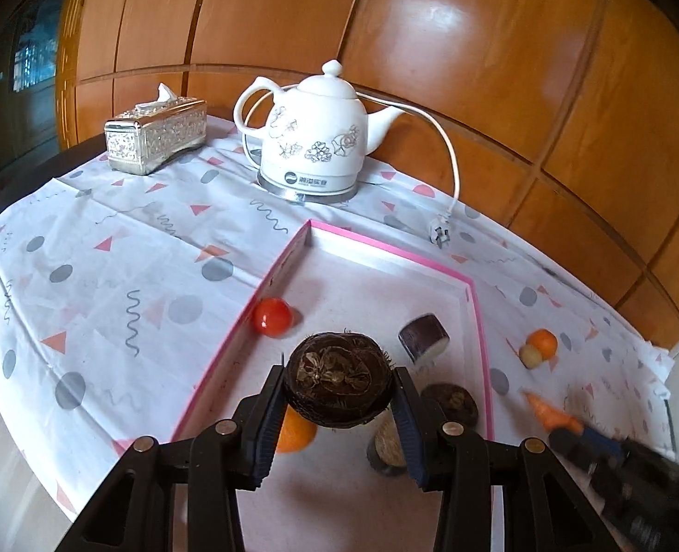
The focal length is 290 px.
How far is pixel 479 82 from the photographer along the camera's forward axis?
34.3 cm

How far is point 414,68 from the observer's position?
369 millimetres

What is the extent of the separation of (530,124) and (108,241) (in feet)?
2.046

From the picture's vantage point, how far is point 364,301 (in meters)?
0.258

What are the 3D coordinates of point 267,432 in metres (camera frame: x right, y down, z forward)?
(-0.023, 0.049, 0.078)

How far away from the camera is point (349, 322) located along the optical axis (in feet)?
0.773

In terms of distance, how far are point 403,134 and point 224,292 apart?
1.302 feet

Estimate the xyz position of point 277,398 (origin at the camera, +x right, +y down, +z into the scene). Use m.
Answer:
(-0.023, 0.044, 0.095)

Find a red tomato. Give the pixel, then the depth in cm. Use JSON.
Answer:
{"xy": [273, 316], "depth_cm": 19.6}

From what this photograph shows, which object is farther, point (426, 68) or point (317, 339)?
point (426, 68)

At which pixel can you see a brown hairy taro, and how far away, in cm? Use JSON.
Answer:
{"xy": [338, 380], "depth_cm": 9.9}

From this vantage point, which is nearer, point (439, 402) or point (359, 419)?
point (359, 419)

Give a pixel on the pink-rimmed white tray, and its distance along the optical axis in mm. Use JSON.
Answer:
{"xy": [470, 300], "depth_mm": 266}

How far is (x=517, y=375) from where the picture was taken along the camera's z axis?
0.241 m

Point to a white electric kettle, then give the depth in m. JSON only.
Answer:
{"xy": [315, 137], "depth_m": 0.320}

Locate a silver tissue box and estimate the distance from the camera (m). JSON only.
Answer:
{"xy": [155, 135], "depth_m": 0.339}

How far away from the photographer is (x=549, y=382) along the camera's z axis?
9.84 inches

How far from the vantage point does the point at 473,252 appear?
1.312ft

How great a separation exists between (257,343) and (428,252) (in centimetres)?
22.3

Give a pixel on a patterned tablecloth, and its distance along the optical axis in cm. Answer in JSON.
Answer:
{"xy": [109, 262], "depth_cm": 22.0}

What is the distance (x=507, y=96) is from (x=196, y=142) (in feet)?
1.805

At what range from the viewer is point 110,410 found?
126 millimetres

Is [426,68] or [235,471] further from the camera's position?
[426,68]
